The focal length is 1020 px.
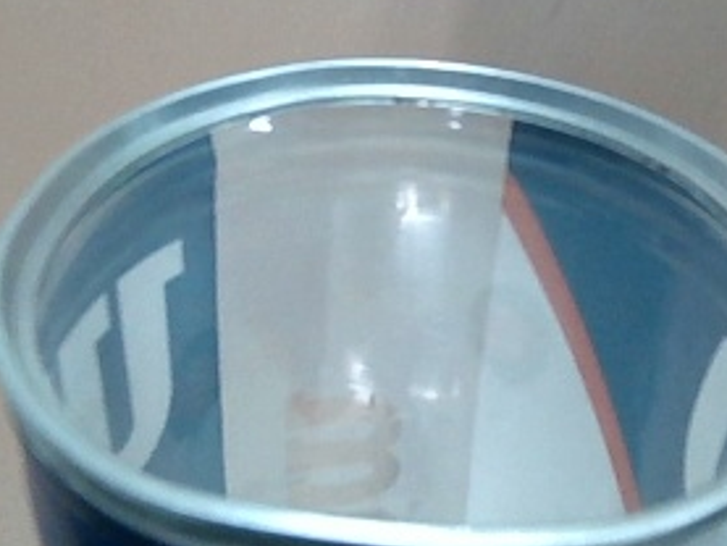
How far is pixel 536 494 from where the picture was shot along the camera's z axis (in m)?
0.165

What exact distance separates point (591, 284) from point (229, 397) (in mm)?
57

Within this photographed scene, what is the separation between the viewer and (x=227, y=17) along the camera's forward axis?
33.8cm

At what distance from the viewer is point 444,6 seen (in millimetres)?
330

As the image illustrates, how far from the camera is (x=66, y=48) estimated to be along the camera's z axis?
34.5cm

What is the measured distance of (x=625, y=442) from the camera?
15.3cm

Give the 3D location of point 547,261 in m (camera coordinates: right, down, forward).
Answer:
(0.027, -0.002, 0.148)

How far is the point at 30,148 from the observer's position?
13.64 inches

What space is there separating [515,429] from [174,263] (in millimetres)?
60

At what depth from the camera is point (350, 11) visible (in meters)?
0.334

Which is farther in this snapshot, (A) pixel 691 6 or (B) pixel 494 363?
(A) pixel 691 6

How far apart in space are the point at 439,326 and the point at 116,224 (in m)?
0.051

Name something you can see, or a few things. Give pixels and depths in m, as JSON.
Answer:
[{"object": "can", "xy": [408, 481], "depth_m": 0.169}]

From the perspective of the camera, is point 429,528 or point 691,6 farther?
point 691,6

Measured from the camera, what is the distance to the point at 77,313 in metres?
0.132

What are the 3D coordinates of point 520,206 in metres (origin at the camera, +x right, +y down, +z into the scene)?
(0.023, -0.010, 0.145)

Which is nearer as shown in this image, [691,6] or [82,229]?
[82,229]

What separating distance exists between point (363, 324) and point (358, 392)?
12 millimetres
